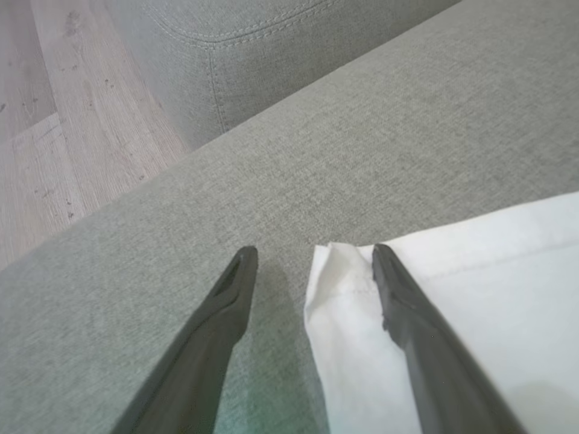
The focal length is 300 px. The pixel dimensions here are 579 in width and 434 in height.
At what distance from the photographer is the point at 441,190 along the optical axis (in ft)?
0.34

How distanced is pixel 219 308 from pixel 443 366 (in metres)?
0.06

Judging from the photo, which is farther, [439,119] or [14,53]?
[14,53]

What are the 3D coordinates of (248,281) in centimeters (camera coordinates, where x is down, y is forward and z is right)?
(2.0, 8.9, -1.2)

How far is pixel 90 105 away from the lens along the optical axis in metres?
0.75

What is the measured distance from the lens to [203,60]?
0.26 m

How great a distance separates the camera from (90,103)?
75.9cm

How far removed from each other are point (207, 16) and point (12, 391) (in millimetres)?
274

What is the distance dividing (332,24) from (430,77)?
148 mm

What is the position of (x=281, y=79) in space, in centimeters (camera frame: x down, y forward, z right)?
(-11.9, 25.9, -0.6)

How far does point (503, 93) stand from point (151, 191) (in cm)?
17.5

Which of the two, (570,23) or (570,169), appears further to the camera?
(570,23)

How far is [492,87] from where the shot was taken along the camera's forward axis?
12.5 centimetres

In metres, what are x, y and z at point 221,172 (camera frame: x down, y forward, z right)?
(-0.022, 0.151, -0.034)

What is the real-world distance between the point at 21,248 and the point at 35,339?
2.168 ft

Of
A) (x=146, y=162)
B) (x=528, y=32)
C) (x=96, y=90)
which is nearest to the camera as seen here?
(x=528, y=32)

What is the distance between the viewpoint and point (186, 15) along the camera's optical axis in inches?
10.20

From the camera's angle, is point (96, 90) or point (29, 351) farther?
point (96, 90)

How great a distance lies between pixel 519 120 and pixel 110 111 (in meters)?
0.83

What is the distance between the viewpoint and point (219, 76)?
258 millimetres

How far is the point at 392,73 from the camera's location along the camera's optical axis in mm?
156

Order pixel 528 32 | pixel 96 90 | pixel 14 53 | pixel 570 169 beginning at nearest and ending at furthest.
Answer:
pixel 570 169 → pixel 528 32 → pixel 96 90 → pixel 14 53

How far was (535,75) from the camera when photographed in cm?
12.4
